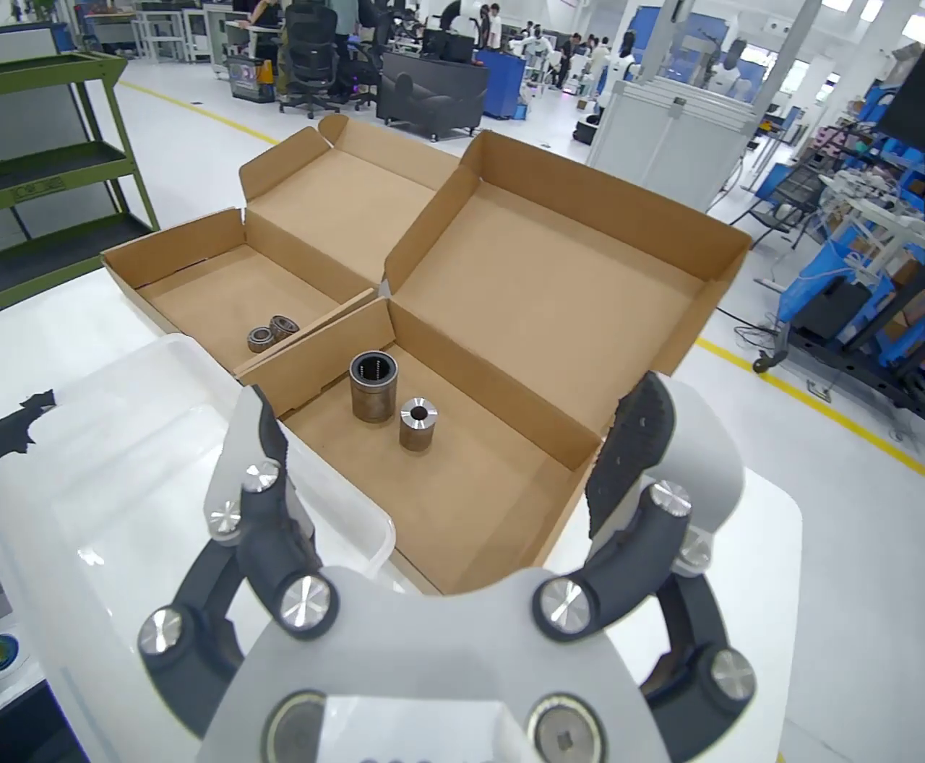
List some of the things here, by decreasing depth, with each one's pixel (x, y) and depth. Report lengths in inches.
- black office chair: [367, 67]; 126.4 in
- black office chair: [310, 58]; 108.7 in
- blue plastic bin: [779, 171]; 108.5 in
- open cardboard box: [324, 213]; 21.3 in
- metal cylinder bushing: [259, 339]; 17.8 in
- metal cylinder bushing: [281, 326]; 17.4 in
- open cardboard box: [535, 289]; 15.6 in
- metal cylinder bushing: [373, 375]; 15.3 in
- metal cylinder bushing: [418, 416]; 14.6 in

